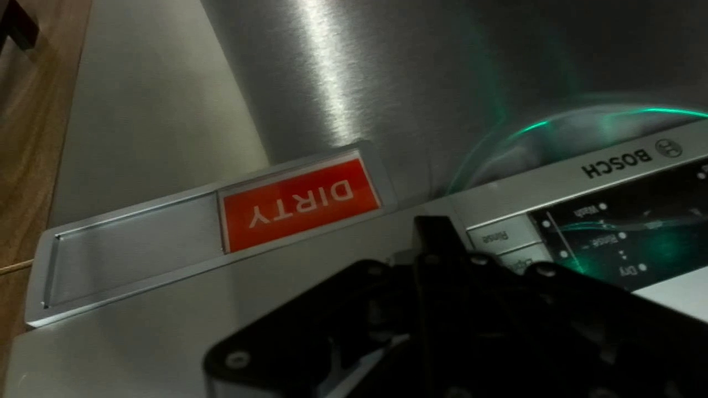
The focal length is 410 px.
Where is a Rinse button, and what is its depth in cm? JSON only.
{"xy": [501, 233], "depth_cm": 17.9}
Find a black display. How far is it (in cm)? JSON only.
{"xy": [636, 232], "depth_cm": 17.8}
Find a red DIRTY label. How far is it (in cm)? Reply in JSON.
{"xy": [299, 205], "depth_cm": 20.5}
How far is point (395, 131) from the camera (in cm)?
23.4
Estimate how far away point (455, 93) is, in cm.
25.0
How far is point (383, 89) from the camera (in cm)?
25.8
